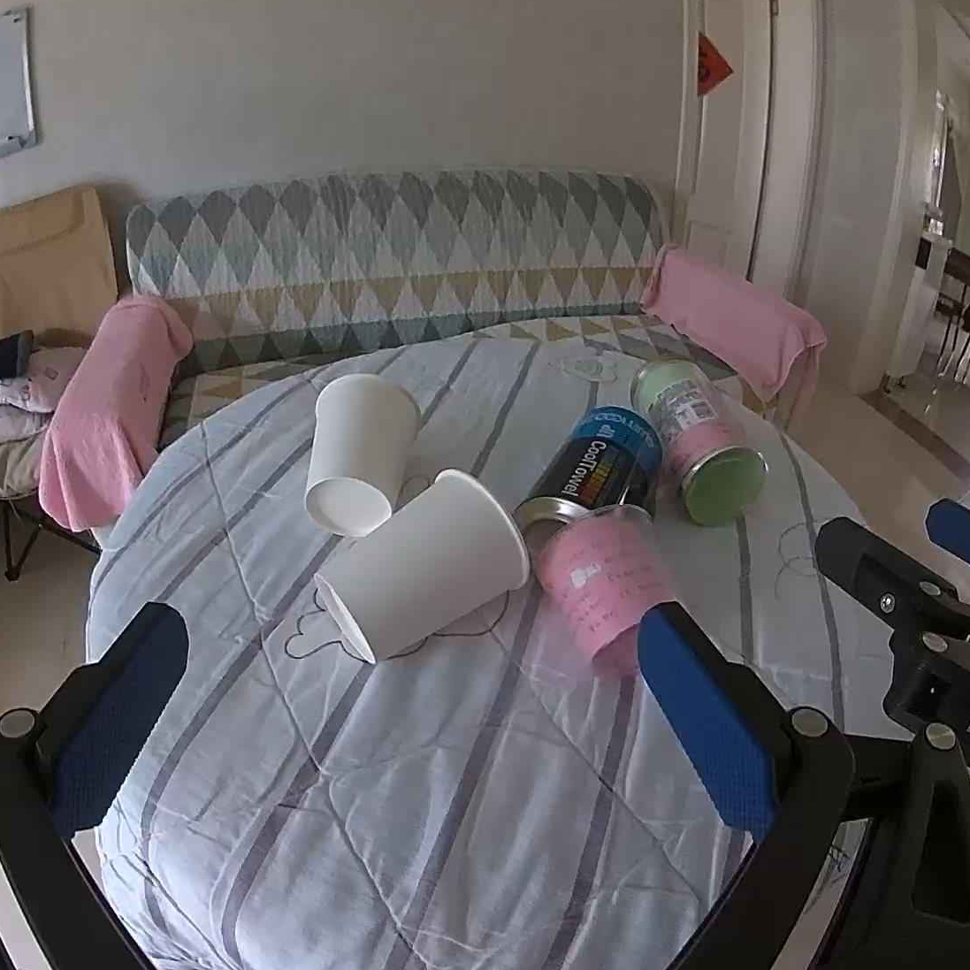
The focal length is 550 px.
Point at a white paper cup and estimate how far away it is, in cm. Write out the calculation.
Position in the image: (453, 552)
Edge pixels: (385, 523), (460, 617)
Span in pixels = sqrt((460 - 385)^2 + (617 - 523)^2) = 120 px
Actual span ≈ 5.8 cm
Distance from the camera = focal length * actual span / span in pixels = 550 * 5.8 / 120 = 26.6 cm
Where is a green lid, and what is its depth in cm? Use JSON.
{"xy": [718, 492], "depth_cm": 31.0}
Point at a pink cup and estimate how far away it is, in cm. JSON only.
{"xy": [605, 571], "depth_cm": 23.6}
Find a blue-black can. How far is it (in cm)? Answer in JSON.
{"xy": [609, 460], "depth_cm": 29.3}
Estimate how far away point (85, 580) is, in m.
1.192
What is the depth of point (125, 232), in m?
1.242
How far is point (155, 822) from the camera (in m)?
0.178
